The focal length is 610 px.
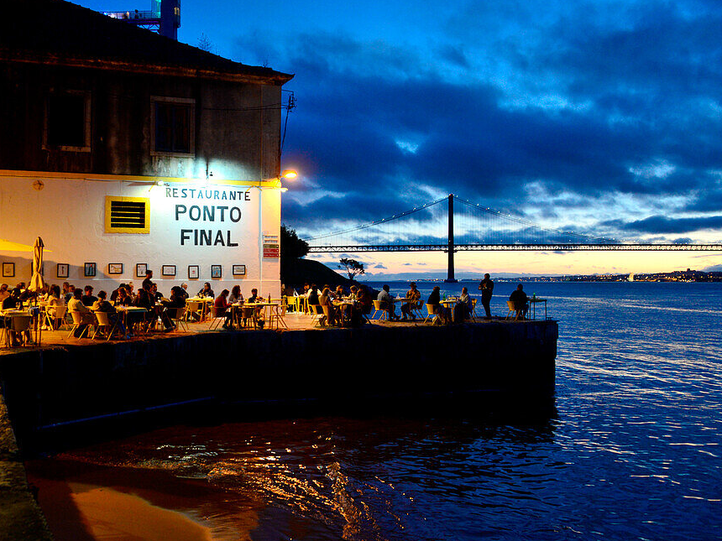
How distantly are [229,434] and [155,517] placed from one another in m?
4.54

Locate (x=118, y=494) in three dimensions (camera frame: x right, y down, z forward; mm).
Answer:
(-3398, 3141, 8345)

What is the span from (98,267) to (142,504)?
35.6 feet

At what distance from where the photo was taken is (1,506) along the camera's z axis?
168 inches

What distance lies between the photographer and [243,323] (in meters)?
15.5

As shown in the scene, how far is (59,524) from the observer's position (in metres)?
7.04

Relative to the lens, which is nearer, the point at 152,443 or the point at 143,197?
the point at 152,443

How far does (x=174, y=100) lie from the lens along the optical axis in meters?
18.0

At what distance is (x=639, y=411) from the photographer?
17.1 meters

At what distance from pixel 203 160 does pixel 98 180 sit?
3.09 meters

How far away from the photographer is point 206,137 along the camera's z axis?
60.2 ft

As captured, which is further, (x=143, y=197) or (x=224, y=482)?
(x=143, y=197)

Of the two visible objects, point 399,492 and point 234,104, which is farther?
point 234,104

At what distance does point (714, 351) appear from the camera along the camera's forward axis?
3232cm

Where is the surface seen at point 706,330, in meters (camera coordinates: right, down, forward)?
(24.80, 4.29, 45.07)

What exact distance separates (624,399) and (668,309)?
60.1 metres

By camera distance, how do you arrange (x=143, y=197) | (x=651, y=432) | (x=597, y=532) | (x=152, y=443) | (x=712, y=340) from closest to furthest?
(x=597, y=532), (x=152, y=443), (x=651, y=432), (x=143, y=197), (x=712, y=340)

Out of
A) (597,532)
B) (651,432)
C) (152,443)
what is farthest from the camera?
(651,432)

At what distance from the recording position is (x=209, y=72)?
18110 mm

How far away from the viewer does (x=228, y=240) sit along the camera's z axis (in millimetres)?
18360

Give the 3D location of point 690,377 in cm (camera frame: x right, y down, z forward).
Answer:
(1234, 403, 2347)

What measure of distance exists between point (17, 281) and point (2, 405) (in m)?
10.8

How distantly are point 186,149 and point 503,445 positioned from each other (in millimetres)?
12300
